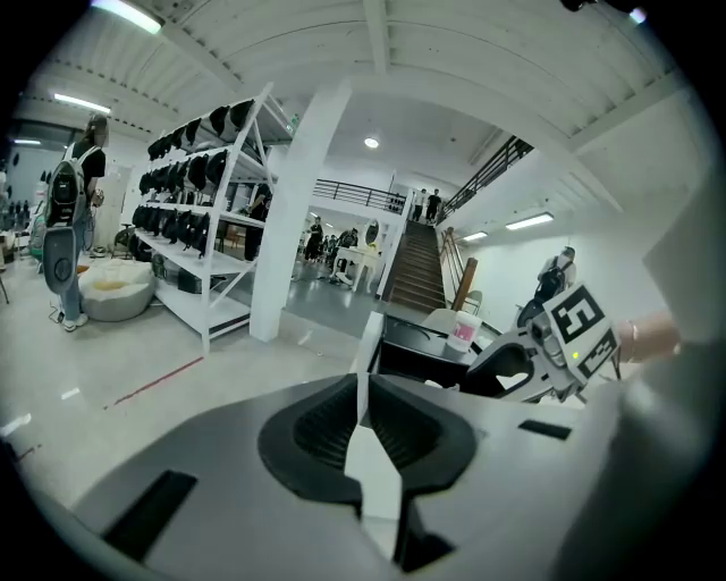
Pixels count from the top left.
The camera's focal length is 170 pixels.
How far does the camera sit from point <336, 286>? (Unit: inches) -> 128.8 inches.
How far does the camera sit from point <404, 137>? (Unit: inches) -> 198.2 inches.
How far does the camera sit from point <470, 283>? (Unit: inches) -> 114.2 inches.
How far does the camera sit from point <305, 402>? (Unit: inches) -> 2.8 inches.
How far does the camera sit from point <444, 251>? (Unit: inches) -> 188.7 inches.
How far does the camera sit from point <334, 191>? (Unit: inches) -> 271.2 inches.
